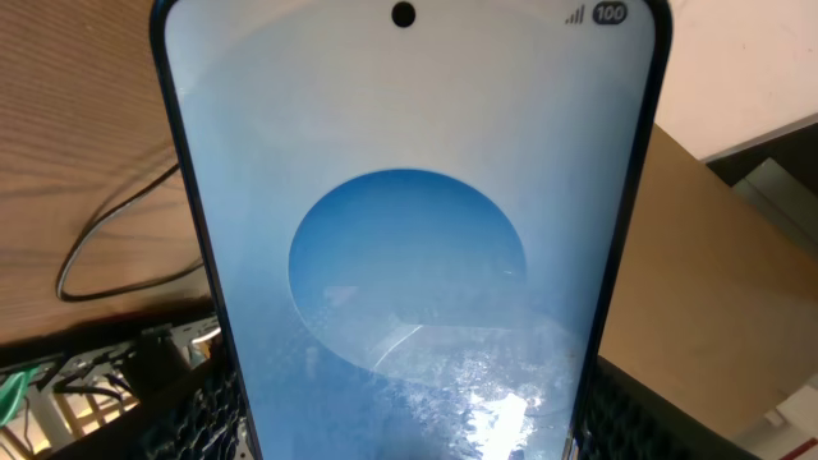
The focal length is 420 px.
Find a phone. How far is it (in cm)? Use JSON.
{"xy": [413, 134], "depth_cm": 6.8}
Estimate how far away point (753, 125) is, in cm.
59.8
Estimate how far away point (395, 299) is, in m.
0.080
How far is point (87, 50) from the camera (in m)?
0.226
